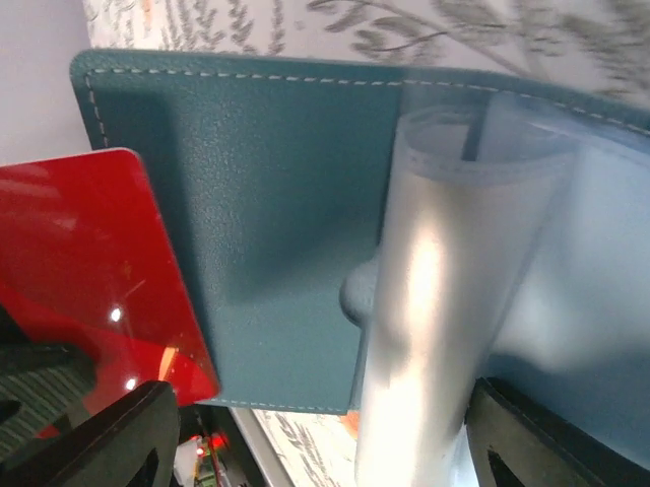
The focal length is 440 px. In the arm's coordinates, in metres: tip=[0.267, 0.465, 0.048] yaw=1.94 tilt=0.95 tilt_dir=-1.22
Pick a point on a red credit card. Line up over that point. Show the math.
Red credit card: pixel (30, 259)
Going straight down, the gripper lands at: (362, 384)
Error right in the image ≈ -0.035 m
Error up in the image ≈ 0.034 m
Image right, in the arm's axes = (cos(yaw), sin(yaw)) = (cos(1.94), sin(1.94)) = (-0.361, 0.933)
Image up, in the arm's axes = (-sin(yaw), cos(yaw)) = (-0.933, -0.361)
Move = error right × image right + error up × image up = -0.035 × (-0.361, 0.933) + 0.034 × (-0.933, -0.361) = (-0.019, -0.045) m
Target = tip + move = (0.267, 0.465) + (-0.019, -0.045) = (0.248, 0.420) m
Distance to move = √((-0.019)² + (-0.045)²) = 0.049 m
Lined up to begin with (within 0.02 m)? 0.049 ≥ 0.02, so no
